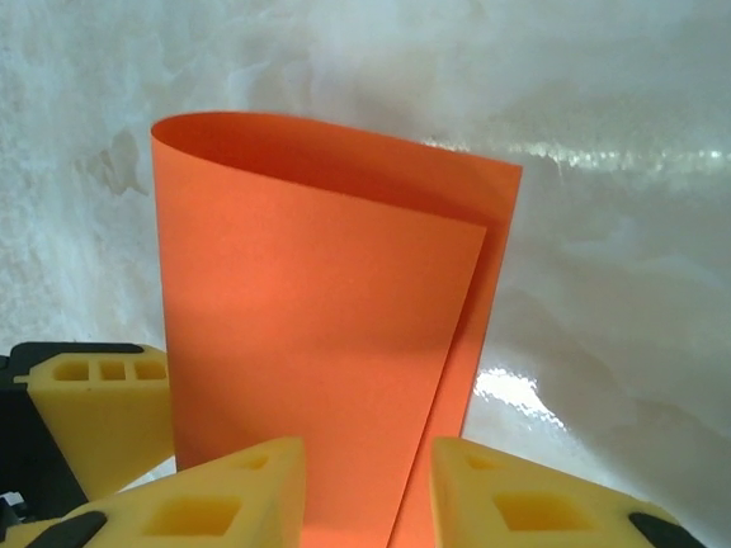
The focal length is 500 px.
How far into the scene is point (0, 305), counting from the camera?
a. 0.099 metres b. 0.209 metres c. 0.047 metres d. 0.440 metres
d. 0.440 metres
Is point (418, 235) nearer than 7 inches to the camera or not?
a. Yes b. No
a. Yes
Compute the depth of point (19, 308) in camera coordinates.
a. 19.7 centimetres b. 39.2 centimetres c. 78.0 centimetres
b. 39.2 centimetres
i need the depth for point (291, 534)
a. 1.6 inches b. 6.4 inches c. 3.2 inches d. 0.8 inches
c. 3.2 inches
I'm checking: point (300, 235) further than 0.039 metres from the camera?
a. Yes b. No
a. Yes
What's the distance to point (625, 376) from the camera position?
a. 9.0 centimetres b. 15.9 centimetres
a. 9.0 centimetres
